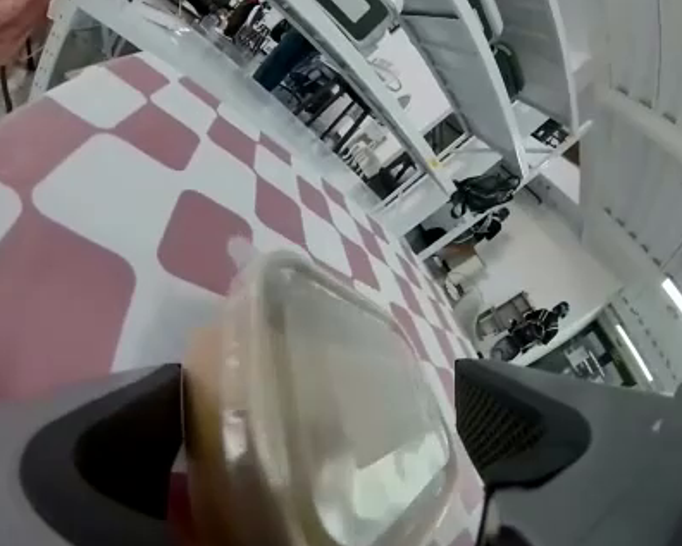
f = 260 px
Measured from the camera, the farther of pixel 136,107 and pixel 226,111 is pixel 226,111.
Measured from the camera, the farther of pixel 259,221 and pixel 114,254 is pixel 259,221.
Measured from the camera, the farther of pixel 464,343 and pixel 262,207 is pixel 464,343.
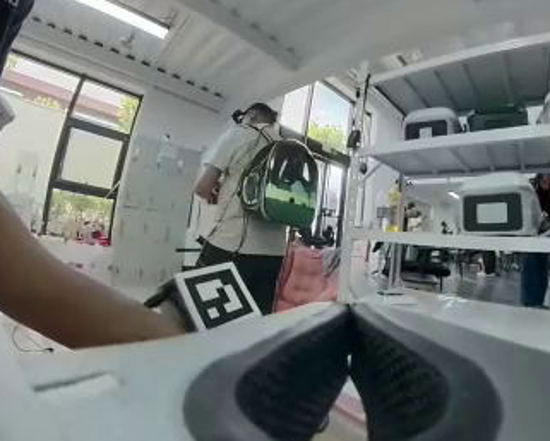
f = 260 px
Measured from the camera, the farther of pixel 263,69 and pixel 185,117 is pixel 185,117.
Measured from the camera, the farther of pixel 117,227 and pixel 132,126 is pixel 132,126.
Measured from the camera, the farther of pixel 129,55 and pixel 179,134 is pixel 179,134.
